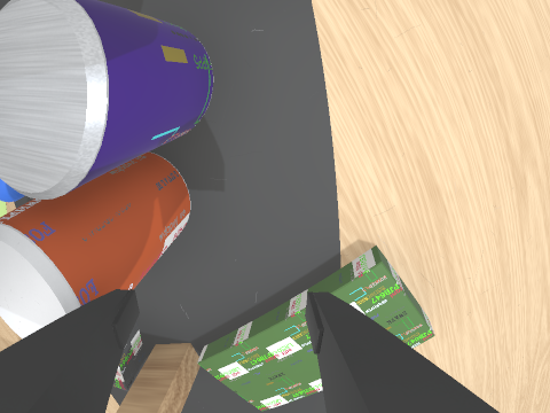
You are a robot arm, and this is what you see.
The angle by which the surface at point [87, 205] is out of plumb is 0 deg.
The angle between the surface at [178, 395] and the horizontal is 90 deg.
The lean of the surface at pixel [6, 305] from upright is 90 deg.
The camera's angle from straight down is 23 deg.
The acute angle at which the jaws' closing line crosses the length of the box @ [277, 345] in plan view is 43 deg.
